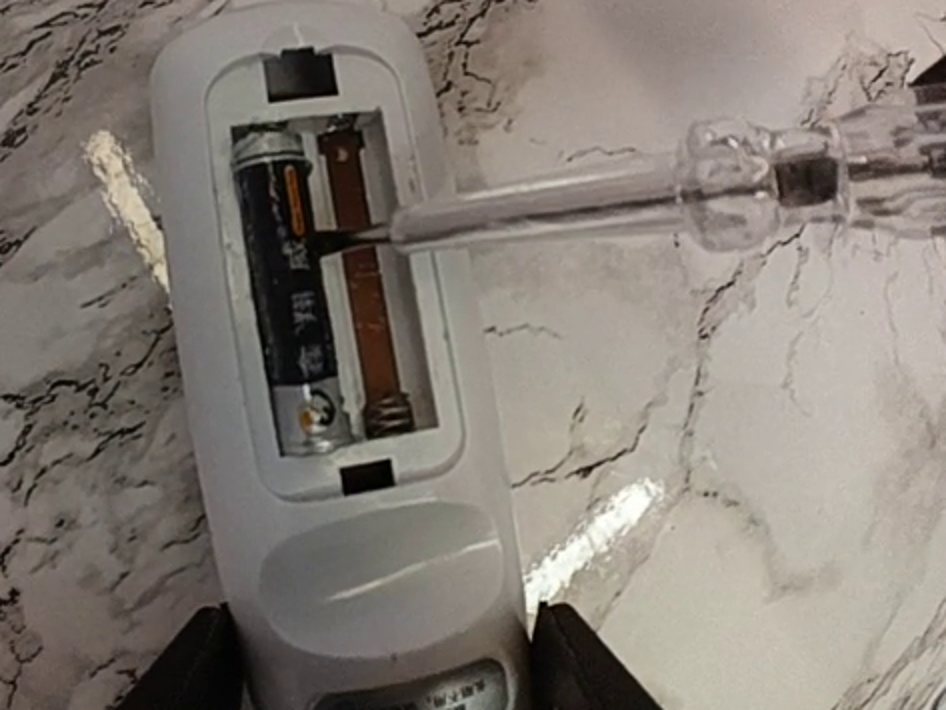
What's the offset between my fingertips and the white remote control near (377, 567), per axis of my own frame? In millimeters, please. Roughly is fine. Use a full sentence. Answer: To touch the white remote control near (377, 567), the robot must shift its gripper 1 millimetre left, 20 millimetres up and 3 millimetres back.
